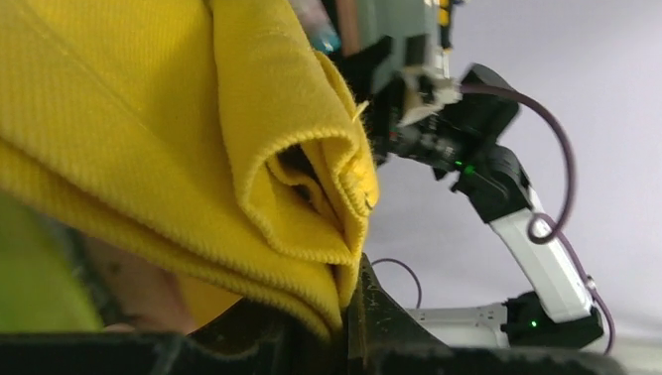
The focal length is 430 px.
* **sensor-to-point column 453, row 105 distance:** 0.450 metres.
* **closest between point column 287, row 132 and point column 470, row 224:** Point column 287, row 132.
* **point column 187, row 228 z distance from camera:** 0.077 metres.
* **depth order point column 651, row 27 vs point column 157, row 188 - farther:** Point column 651, row 27.
* **point column 509, row 79 distance from viewpoint:** 0.743 metres.
* **distance between point column 509, row 79 and point column 651, row 27:** 0.212 metres.
